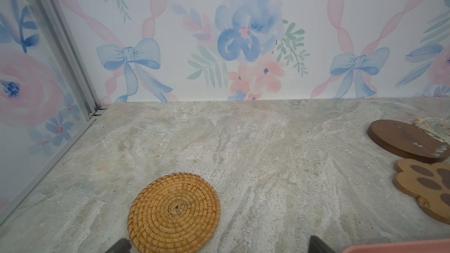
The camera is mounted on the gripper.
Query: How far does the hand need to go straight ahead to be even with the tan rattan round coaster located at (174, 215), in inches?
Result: Roughly 3.3 in
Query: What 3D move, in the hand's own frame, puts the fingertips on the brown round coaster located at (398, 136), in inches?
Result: 12.4 in right, 1.3 in down, 8.4 in forward
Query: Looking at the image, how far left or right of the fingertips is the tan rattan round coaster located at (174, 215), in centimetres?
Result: 4.9 cm left
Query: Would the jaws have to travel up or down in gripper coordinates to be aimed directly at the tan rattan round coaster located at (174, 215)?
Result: Down
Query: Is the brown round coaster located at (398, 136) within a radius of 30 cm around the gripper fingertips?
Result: No
